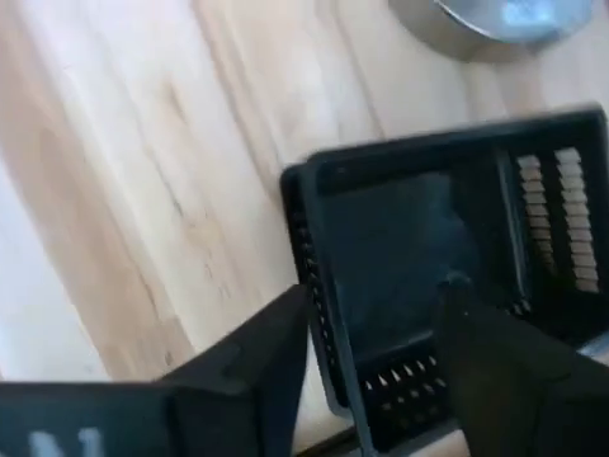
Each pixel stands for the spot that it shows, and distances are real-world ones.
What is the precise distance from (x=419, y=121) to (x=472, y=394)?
7.05 inches

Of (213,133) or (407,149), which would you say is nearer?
(407,149)

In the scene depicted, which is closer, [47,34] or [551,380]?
[551,380]

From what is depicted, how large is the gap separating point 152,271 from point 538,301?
21.4 cm

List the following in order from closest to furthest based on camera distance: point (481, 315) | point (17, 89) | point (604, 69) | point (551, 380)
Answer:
point (551, 380), point (481, 315), point (17, 89), point (604, 69)

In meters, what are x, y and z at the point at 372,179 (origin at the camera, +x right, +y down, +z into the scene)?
(0.035, -0.025, 0.211)

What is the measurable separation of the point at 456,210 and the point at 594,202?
67mm

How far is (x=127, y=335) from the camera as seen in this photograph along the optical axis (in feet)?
0.710

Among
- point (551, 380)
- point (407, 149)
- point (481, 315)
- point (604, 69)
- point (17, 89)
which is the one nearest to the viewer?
point (551, 380)

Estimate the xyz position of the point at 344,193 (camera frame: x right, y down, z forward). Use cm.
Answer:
(2.1, -1.8, 21.7)

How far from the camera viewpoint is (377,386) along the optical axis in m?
0.210

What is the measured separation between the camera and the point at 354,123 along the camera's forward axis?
0.739 ft

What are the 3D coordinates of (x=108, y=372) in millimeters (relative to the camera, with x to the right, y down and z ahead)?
(-100, 74, 216)

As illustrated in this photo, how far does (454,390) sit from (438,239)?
0.487ft

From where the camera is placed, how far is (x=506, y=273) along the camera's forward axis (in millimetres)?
235

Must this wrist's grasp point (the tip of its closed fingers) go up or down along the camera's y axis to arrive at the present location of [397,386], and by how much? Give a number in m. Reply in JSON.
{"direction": "down", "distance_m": 0.061}

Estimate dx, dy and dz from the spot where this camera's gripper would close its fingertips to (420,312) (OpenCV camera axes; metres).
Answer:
(0.048, 0.028, 0.123)

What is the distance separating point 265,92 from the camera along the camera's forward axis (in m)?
0.218

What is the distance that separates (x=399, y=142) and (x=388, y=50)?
90mm

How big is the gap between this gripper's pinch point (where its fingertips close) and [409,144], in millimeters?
83

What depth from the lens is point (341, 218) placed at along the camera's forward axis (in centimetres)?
21.8

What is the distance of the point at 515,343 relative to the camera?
0.069 meters

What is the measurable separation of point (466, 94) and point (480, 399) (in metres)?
0.199

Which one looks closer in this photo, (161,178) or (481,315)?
(481,315)

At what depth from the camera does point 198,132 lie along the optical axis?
0.215 metres

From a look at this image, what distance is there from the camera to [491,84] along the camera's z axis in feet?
0.770

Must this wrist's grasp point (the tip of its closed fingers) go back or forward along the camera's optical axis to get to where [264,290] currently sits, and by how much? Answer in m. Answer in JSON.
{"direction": "forward", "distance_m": 0.116}
